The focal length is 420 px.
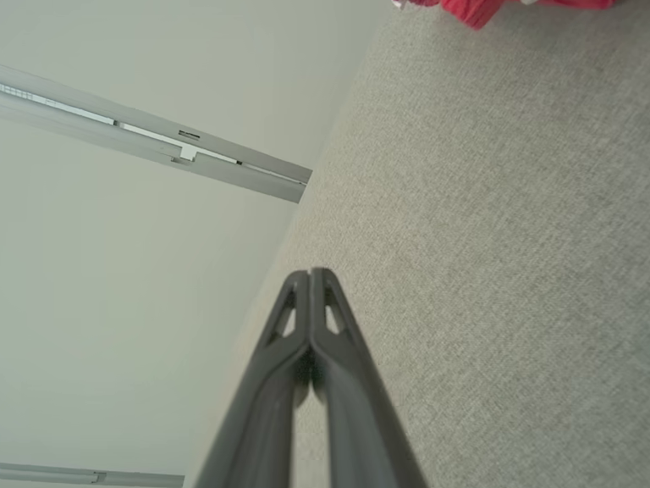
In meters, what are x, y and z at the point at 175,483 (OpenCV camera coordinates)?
(-0.431, 0.693, 1.164)

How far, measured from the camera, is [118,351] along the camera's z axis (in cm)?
88.4

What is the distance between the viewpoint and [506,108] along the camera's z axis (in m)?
0.20

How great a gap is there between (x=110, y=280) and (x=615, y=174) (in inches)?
32.70

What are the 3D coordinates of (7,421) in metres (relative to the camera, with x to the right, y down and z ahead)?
(-0.725, 0.406, 0.884)

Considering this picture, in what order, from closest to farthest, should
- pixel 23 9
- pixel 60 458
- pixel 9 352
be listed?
pixel 23 9 < pixel 9 352 < pixel 60 458

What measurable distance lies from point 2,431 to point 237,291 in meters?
0.65

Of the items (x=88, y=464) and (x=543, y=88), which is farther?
(x=88, y=464)

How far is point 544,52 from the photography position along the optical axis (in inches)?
7.56

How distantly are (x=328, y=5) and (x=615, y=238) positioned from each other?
63.6cm

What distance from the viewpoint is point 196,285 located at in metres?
0.85

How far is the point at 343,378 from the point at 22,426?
1.17 m

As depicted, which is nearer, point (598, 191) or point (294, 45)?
point (598, 191)

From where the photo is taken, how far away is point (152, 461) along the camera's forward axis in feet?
3.62

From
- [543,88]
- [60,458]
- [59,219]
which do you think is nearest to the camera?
[543,88]

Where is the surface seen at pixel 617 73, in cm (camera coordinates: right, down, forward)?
(10.8, -6.3, 16.0)

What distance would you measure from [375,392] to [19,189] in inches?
31.00

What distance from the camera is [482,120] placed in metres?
0.22

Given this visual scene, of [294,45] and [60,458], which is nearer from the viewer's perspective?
[294,45]

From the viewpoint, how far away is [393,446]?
0.06 meters

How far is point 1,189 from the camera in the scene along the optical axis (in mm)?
645

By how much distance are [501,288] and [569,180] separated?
49 millimetres

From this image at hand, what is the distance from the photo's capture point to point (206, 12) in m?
0.62
